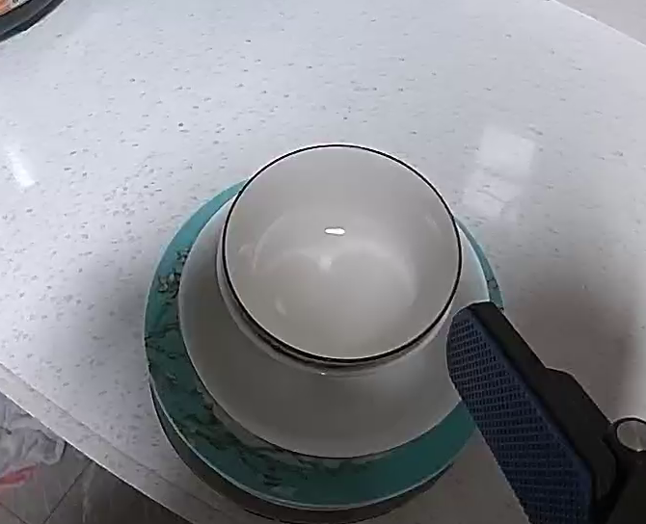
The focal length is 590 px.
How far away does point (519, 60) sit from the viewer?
1.579ft

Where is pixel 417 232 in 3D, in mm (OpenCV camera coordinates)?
(47, -13, 290)

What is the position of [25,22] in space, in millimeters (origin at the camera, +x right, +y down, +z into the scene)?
(-251, -200, 426)

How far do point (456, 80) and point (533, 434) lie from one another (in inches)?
16.32

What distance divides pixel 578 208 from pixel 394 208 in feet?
0.656

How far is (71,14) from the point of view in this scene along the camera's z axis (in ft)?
1.432

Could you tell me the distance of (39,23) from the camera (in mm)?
428

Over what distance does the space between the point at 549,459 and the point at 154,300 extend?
25.2 cm

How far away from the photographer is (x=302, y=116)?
16.45 inches

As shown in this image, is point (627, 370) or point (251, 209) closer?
point (251, 209)

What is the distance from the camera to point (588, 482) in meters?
0.073

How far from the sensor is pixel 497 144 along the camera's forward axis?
1.420 feet

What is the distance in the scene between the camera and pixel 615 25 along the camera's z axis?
1.723 ft

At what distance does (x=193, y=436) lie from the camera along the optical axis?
275 millimetres

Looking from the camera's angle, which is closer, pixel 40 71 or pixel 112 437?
pixel 112 437

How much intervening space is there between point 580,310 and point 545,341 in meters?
0.038

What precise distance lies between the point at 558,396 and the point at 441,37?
1.481ft

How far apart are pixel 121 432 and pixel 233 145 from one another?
0.205m

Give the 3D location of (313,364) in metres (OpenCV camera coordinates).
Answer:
(-0.003, 0.044, 0.251)

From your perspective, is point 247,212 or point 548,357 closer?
point 247,212

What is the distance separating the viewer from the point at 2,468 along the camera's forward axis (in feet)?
3.169
